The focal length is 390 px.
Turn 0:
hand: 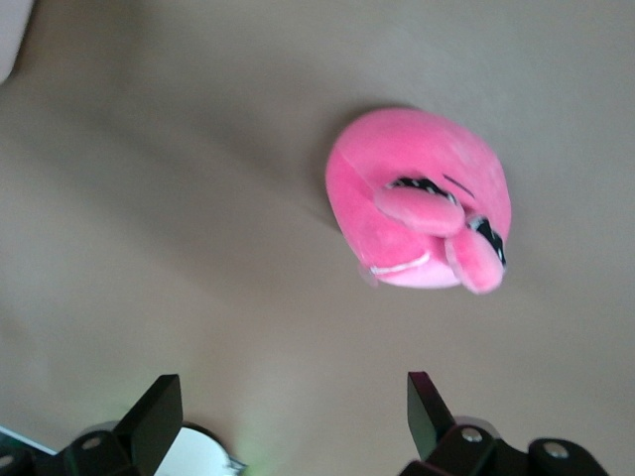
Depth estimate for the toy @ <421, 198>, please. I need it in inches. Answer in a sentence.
That's 10.2 in.

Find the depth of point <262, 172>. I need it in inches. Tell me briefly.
Roughly 17.7 in from the viewpoint.

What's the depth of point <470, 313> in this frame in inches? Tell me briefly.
19.5 in, roughly.

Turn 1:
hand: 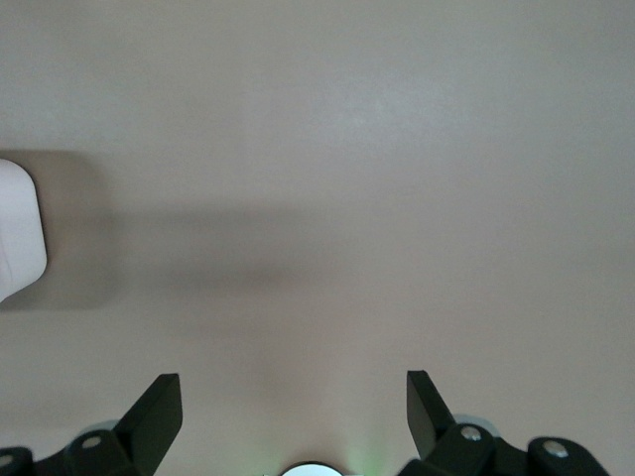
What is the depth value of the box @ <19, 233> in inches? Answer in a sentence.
It's about 21.0 in away.

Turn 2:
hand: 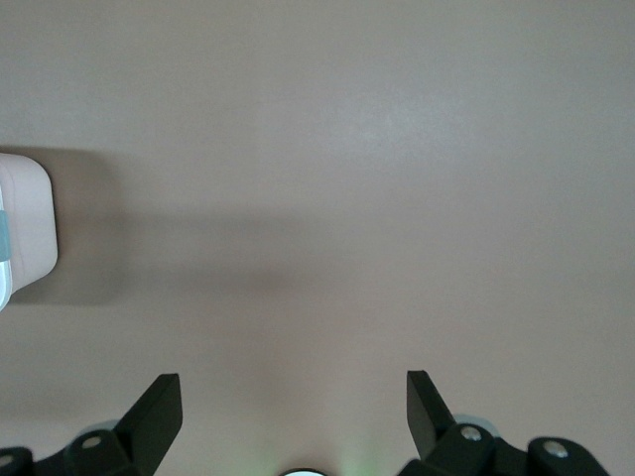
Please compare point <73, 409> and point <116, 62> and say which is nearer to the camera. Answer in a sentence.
Point <116, 62> is closest.

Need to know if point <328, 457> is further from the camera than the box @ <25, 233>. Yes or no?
yes

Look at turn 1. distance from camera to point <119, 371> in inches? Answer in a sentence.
The camera is 26.1 in from point <119, 371>.

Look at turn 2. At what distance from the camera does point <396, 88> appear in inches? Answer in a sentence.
Its depth is about 22.4 in.

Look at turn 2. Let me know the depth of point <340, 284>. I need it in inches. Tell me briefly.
Looks like 24.9 in.

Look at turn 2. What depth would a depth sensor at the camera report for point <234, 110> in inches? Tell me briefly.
About 22.8 in.

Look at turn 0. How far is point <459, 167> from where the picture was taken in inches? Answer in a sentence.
That's 12.4 in.

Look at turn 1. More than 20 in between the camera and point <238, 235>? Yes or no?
yes

